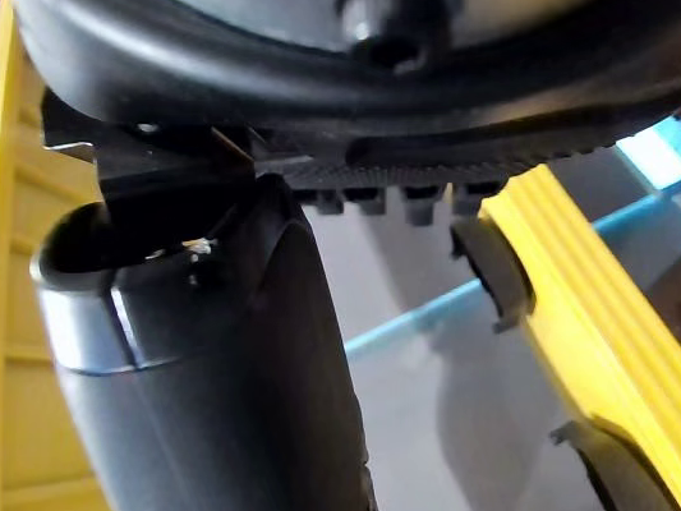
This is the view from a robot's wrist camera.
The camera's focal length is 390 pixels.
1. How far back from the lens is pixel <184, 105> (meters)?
I'd estimate 0.054 meters.
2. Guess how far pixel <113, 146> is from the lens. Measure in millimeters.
Around 65 millimeters.
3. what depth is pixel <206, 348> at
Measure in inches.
Estimated at 2.2 inches.
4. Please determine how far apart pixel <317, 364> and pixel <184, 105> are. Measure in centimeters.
approx 5.0 centimeters
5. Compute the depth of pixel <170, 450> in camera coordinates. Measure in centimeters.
Somewhere near 6.0 centimeters.
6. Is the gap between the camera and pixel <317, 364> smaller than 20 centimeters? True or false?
True
